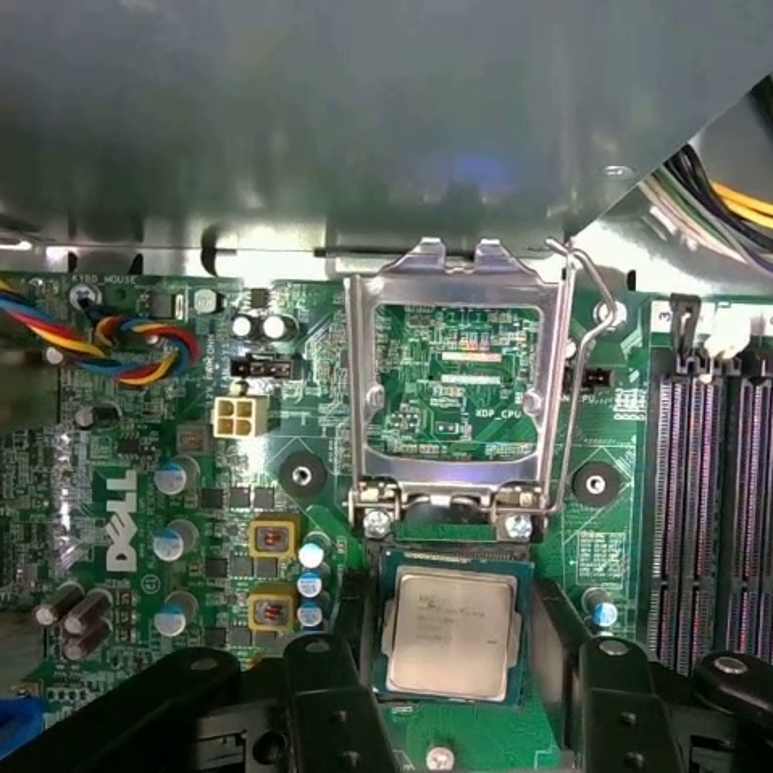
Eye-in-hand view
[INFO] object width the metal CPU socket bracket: 5 centimeters
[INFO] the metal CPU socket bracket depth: 14 centimeters
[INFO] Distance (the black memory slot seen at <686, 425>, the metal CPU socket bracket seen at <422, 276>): 8 centimeters
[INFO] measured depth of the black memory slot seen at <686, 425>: 16 centimeters
